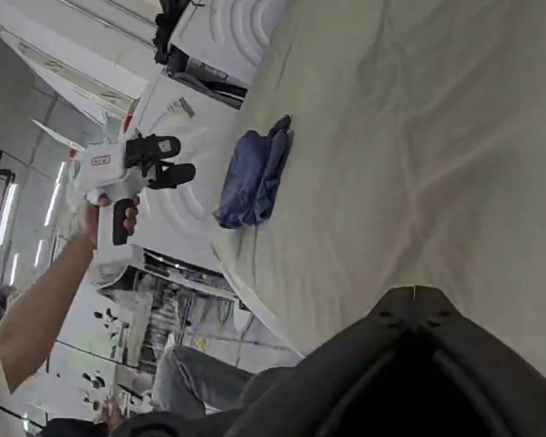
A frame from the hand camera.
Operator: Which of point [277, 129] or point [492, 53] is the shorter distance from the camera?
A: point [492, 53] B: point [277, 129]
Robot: A
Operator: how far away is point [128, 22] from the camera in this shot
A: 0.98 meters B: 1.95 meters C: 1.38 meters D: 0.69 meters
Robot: B
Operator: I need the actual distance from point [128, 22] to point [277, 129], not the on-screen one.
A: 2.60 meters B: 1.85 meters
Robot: B
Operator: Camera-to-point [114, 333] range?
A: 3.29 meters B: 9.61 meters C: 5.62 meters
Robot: A
